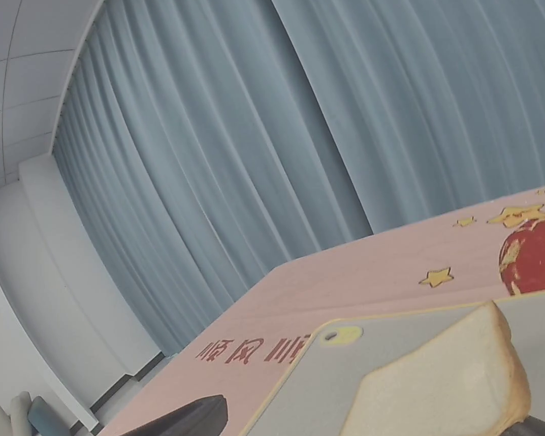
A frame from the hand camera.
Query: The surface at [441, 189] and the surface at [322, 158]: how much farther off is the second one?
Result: about 0.17 meters
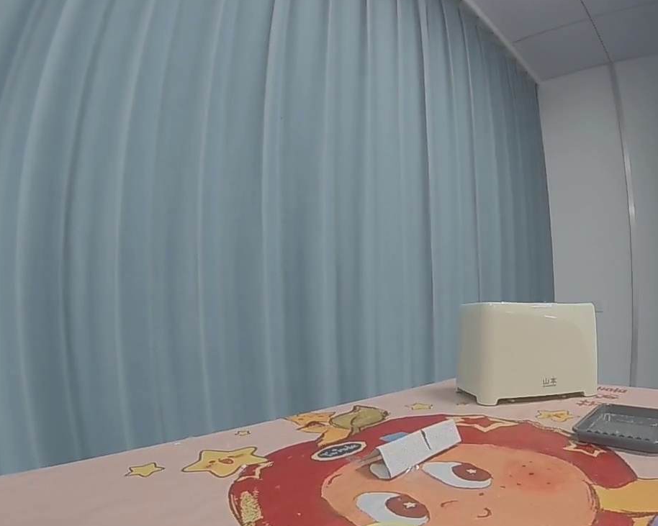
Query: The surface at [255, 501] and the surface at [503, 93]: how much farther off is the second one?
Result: about 2.03 meters
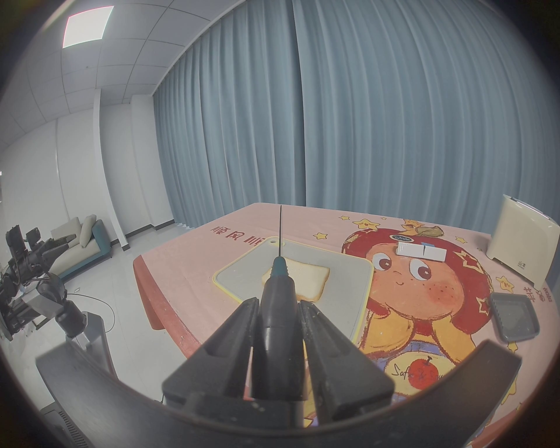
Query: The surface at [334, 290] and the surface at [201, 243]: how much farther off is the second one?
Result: about 0.18 meters
